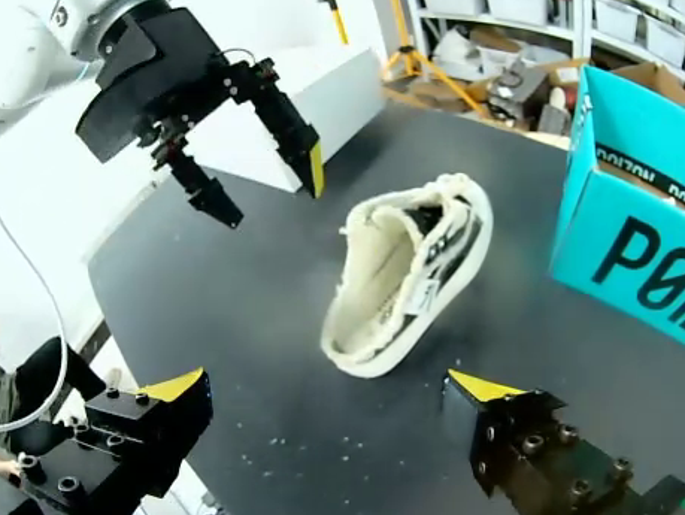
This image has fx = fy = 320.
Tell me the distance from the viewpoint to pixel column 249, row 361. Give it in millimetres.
About 335 mm.
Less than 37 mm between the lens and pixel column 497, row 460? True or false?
False.
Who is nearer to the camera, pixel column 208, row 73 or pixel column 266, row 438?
Pixel column 208, row 73 is closer to the camera.
